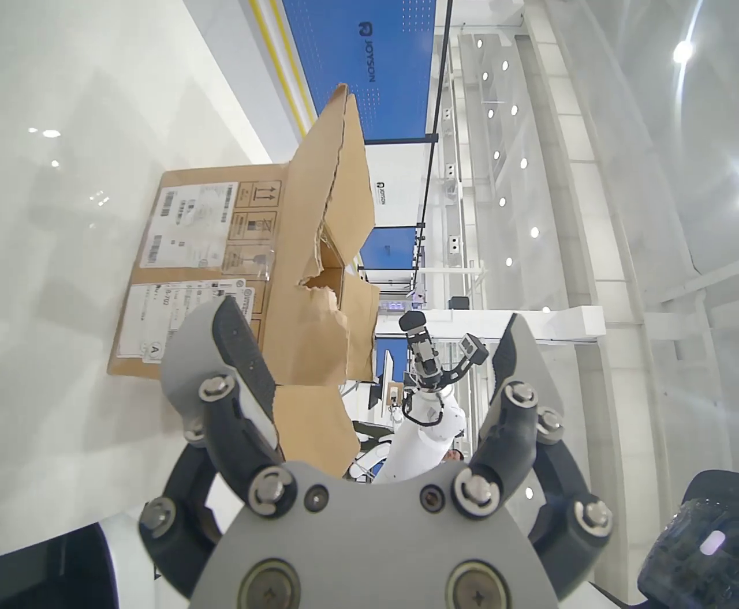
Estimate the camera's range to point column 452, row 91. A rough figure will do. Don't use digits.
Eight hundred eighty-five centimetres.
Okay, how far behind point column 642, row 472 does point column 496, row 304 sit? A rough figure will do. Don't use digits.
Two hundred seventy-five centimetres.
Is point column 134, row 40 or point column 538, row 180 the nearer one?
Point column 134, row 40.
